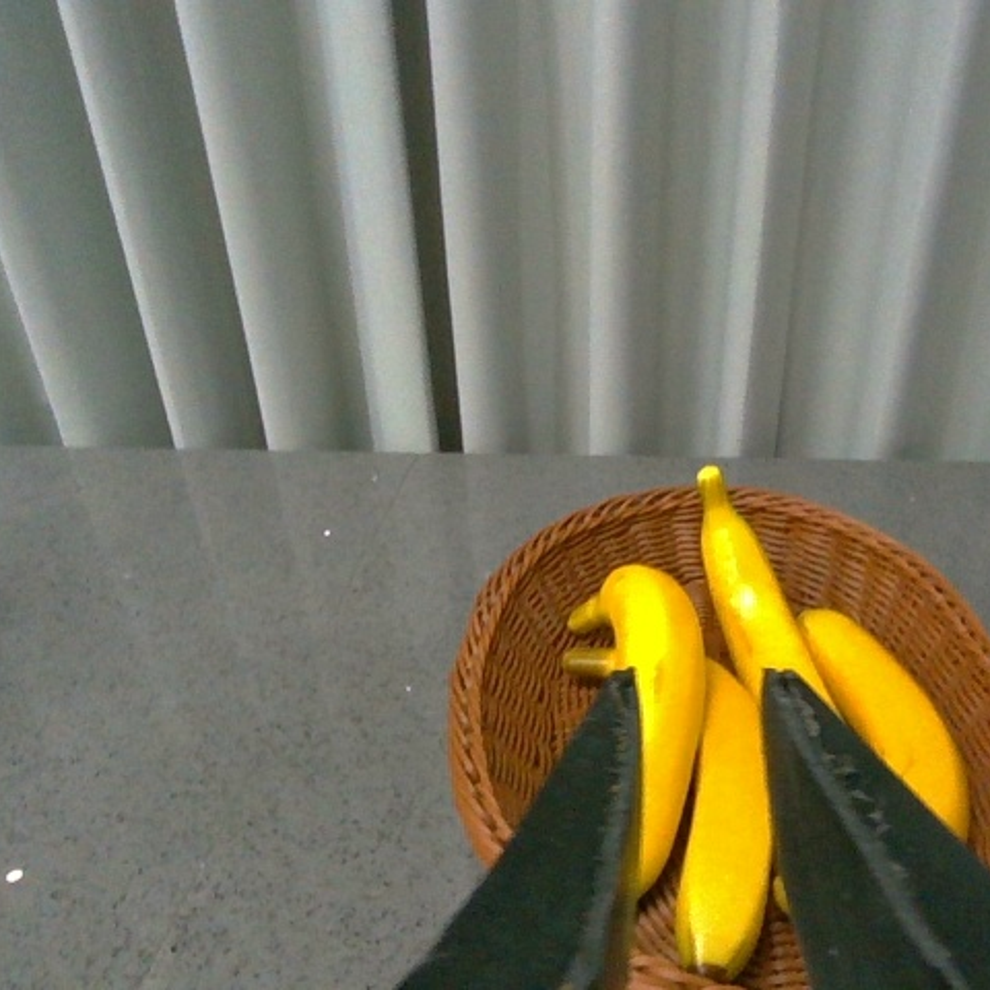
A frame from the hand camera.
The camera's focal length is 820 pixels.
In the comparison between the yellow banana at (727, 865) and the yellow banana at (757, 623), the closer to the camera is the yellow banana at (727, 865).
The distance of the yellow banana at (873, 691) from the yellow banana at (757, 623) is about 0.07 m.
